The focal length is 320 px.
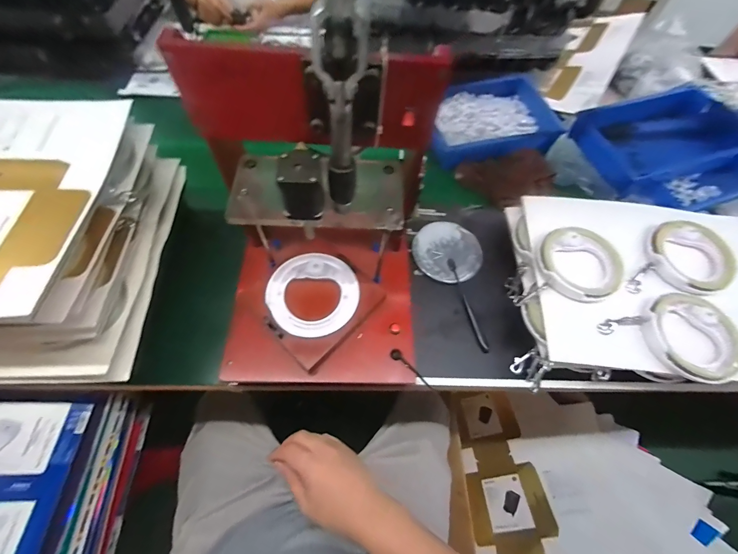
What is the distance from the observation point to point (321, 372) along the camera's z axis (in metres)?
0.469

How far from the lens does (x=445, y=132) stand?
734mm

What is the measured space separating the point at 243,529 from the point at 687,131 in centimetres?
115.1

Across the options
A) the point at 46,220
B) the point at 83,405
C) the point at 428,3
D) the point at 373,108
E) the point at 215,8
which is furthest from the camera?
the point at 215,8

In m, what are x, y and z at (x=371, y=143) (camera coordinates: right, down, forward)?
(0.003, -0.144, 0.346)

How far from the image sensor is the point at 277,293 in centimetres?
48.1

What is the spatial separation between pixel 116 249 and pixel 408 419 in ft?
2.182

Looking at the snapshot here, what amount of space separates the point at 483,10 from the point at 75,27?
0.957 metres

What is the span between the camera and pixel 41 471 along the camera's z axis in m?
0.437

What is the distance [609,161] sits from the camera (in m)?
0.649

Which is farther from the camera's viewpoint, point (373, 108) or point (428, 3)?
point (428, 3)

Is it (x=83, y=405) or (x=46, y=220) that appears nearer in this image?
(x=46, y=220)

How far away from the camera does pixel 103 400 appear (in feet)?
1.643

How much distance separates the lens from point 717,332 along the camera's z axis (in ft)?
1.569

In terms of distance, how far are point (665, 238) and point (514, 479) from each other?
72.4 centimetres

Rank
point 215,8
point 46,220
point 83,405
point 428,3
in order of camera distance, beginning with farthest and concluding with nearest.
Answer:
point 215,8 → point 428,3 → point 83,405 → point 46,220

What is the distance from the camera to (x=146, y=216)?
0.493m

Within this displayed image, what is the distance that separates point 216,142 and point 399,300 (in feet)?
1.101

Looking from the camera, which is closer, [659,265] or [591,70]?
[659,265]

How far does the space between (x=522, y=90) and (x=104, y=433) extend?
3.718 feet

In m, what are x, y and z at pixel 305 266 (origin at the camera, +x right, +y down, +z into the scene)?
(-0.098, -0.016, 0.500)

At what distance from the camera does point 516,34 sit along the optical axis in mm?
806

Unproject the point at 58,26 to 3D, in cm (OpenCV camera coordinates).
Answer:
(-73.4, -59.1, 75.9)
